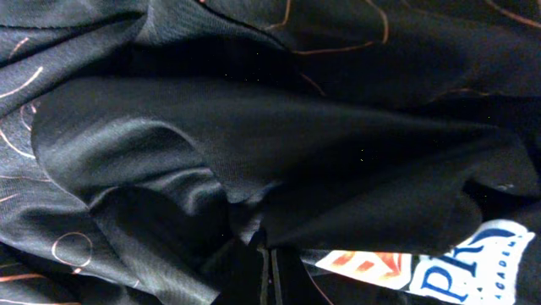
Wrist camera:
Which is closer: the surface at (145, 123), the surface at (54, 219)? The surface at (145, 123).
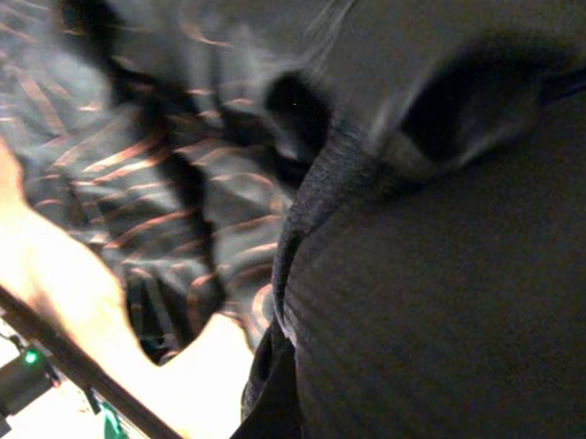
Which is closer: the surface at (53, 232), the surface at (160, 307)? The surface at (160, 307).
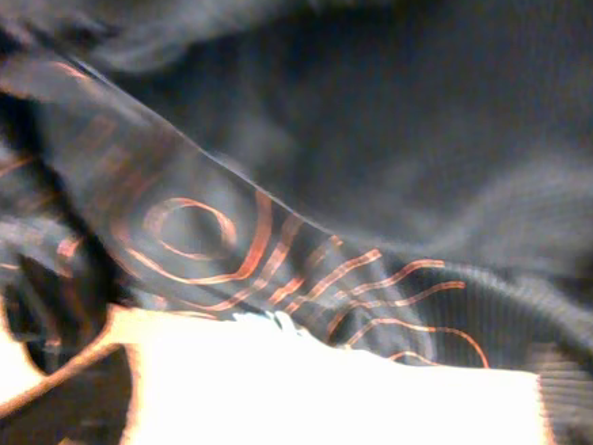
Which is closer: the surface at (242, 356), the surface at (83, 102)? The surface at (83, 102).
